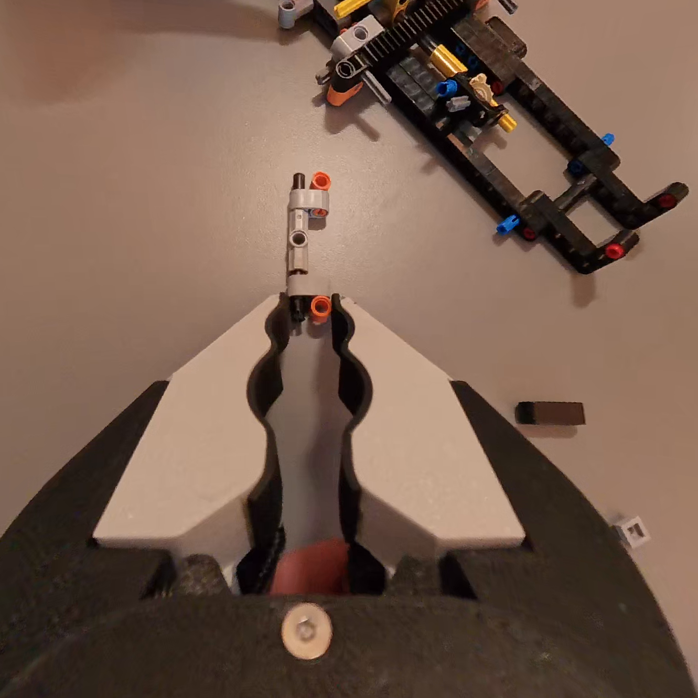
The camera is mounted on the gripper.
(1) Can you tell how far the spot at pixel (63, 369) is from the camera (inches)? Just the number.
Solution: 5.3
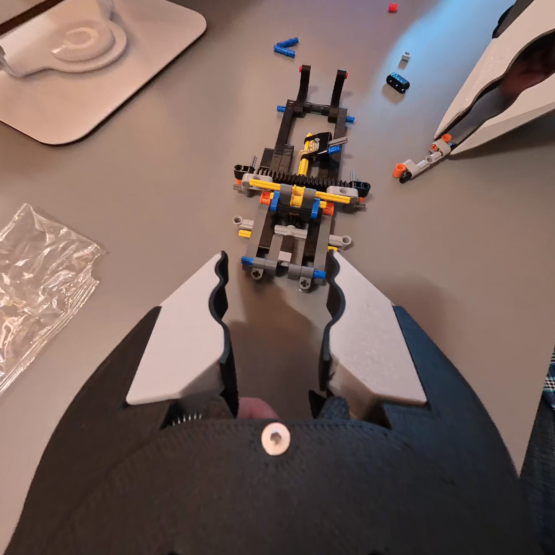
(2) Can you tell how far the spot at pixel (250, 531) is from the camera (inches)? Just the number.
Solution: 1.5
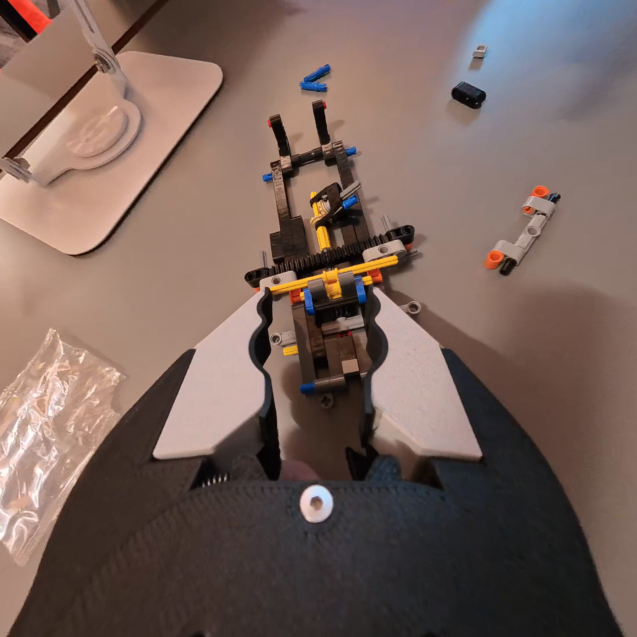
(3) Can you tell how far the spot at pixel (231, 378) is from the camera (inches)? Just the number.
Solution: 3.2
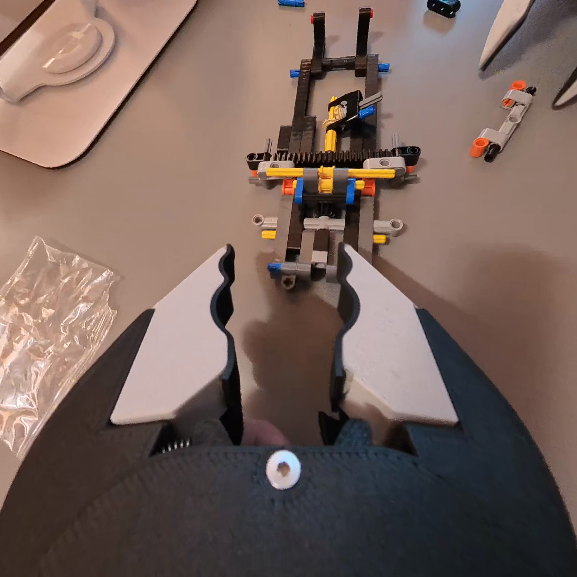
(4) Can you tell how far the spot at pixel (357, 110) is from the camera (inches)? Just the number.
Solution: 6.7
